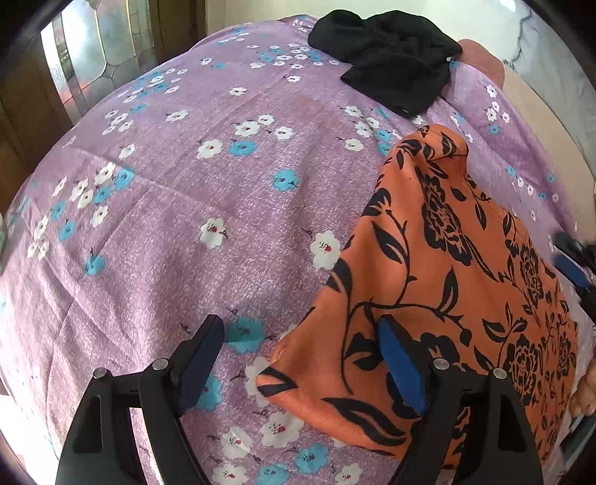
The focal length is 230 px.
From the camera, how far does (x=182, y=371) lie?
0.218 feet

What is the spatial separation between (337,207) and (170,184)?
0.130 metres

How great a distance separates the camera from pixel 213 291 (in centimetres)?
12.5

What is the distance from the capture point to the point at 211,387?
10.1 cm

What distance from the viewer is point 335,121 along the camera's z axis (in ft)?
0.685

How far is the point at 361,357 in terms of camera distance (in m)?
0.097

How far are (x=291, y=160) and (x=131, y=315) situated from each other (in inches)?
6.39

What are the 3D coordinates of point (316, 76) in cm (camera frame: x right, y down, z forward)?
(2.8, -25.4, 25.0)

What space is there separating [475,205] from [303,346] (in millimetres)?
211

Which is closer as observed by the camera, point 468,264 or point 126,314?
point 126,314

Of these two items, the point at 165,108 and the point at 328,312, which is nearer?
the point at 328,312

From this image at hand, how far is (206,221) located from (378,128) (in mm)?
209

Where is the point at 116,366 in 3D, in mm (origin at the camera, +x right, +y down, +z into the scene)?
(-109, 67, 92)

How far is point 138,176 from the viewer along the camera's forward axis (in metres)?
0.151

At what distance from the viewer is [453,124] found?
0.256m

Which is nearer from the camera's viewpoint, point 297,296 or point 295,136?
point 297,296

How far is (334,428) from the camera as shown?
8.3cm

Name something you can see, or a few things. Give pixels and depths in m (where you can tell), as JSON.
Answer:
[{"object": "purple bedsheet", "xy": [179, 209], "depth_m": 0.144}, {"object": "black garment", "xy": [391, 63]}, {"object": "patterned door panel", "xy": [80, 63]}]
